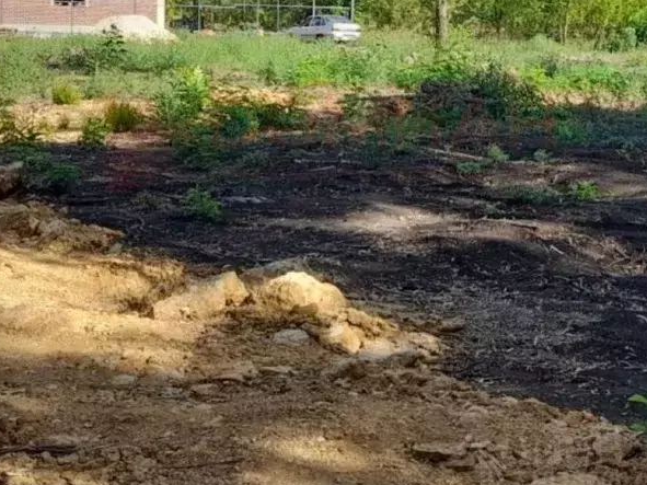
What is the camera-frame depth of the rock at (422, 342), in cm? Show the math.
Edge pixels: (407, 336), (441, 348)
True size parallel to the image plane ≈ 13.0 cm
Size in pixels = √((441 − 407)² + (348 − 336)²) = 36 px
Focal length ≈ 1100 px
Distance = focal length × true size ÷ size in pixels = 1100 × 13.0 ÷ 36 = 397.2 cm
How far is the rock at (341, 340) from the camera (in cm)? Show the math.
Edge pixels: (319, 338), (363, 338)
True size parallel to the image plane ≈ 15.5 cm
Size in pixels = 363 − 319 = 44 px
Distance = focal length × true size ÷ size in pixels = 1100 × 15.5 ÷ 44 = 387.5 cm
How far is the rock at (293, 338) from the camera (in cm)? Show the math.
Edge pixels: (272, 337), (309, 337)
True size parallel to the image plane ≈ 13.2 cm
Size in pixels = 309 − 272 = 37 px
Distance = focal length × true size ÷ size in pixels = 1100 × 13.2 ÷ 37 = 392.4 cm
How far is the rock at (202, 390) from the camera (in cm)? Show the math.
Edge pixels: (190, 393), (217, 388)
True size parallel to the image plane ≈ 8.2 cm
Size in pixels = √((217 − 190)² + (393 − 388)²) = 27 px
Distance = focal length × true size ÷ size in pixels = 1100 × 8.2 ÷ 27 = 334.1 cm
